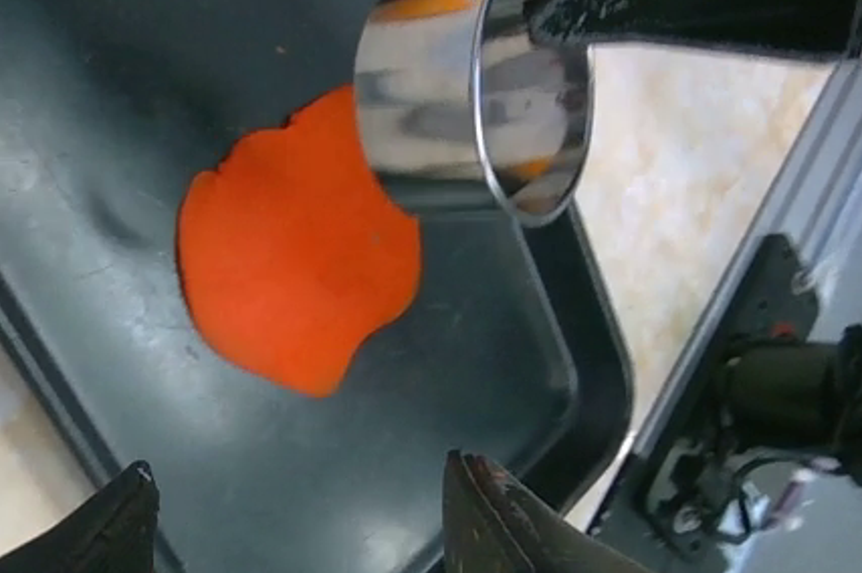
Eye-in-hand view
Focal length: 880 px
Q: Does dragging the orange dough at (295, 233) leftward take it away from the middle of the image?
A: yes
Q: Which half, top or bottom, does the orange dough occupy after the frame is given a three-quarter turn clockwise?
A: bottom
